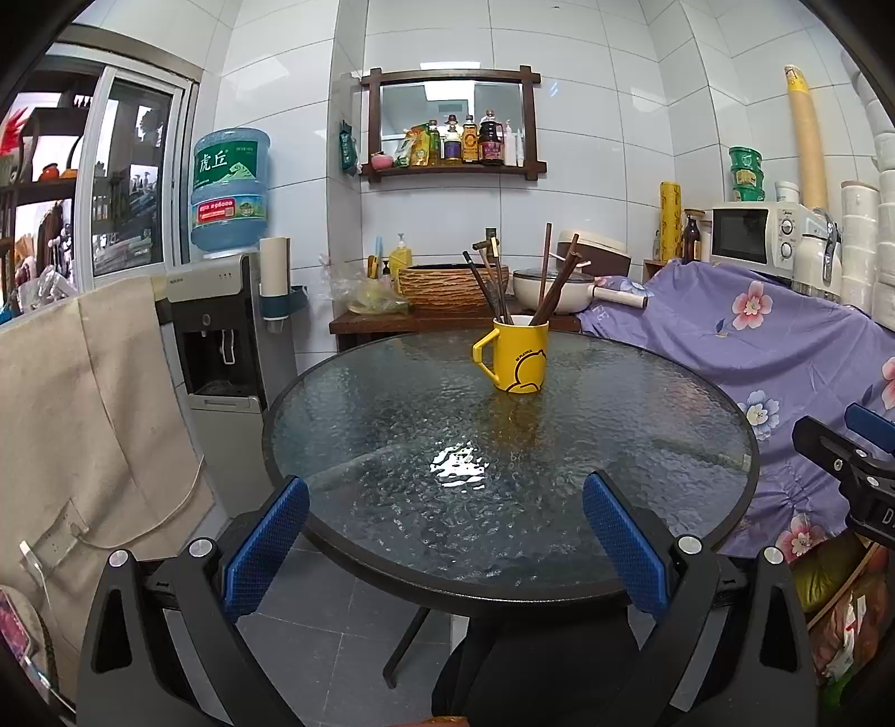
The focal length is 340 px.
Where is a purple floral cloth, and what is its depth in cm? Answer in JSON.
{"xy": [697, 301], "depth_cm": 93.0}
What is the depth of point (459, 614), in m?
0.203
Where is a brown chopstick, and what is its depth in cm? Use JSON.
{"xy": [551, 301], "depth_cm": 46.1}
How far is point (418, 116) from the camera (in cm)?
117.8
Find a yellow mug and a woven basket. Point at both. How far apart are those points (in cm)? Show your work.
Yellow mug: at (520, 344), depth ≈ 48.6 cm
Woven basket: at (430, 286), depth ≈ 104.3 cm
Difference across the image ≈ 28.2 cm
Depth difference = 104.3 − 48.6 = 55.7 cm
Distance = √(difference across the image² + depth difference²) = √(28.2² + 55.7²) = 62.4 cm
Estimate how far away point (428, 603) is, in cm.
20.7
